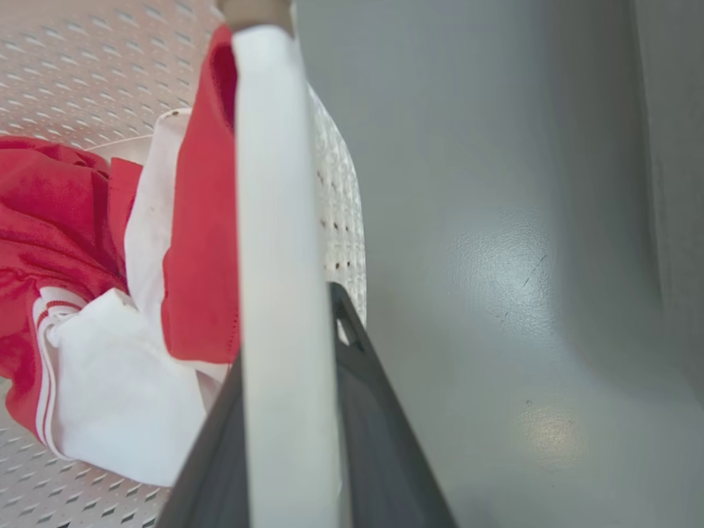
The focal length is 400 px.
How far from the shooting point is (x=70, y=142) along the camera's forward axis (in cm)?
19.6

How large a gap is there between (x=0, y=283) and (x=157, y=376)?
9.7 cm

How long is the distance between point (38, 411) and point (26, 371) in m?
0.035

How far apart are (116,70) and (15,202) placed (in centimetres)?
8.9

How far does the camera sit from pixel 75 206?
0.621 ft

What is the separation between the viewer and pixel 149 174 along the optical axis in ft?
0.571

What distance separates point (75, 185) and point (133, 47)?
88 millimetres

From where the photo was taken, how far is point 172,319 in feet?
0.444

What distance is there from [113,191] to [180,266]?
104 millimetres

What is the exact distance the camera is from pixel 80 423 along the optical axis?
0.538 feet

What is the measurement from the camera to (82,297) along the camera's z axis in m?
0.180

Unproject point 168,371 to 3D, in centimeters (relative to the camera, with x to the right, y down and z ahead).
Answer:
(-8.0, 4.8, 16.5)

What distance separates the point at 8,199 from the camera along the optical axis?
17.4 centimetres

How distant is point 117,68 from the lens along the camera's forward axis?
0.504 feet

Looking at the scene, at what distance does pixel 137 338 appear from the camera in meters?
0.162

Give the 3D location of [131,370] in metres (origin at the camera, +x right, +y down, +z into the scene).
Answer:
(-0.098, 0.048, 0.165)

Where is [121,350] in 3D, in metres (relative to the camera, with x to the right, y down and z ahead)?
(-0.102, 0.039, 0.163)

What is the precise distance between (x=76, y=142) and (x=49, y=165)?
0.022 metres
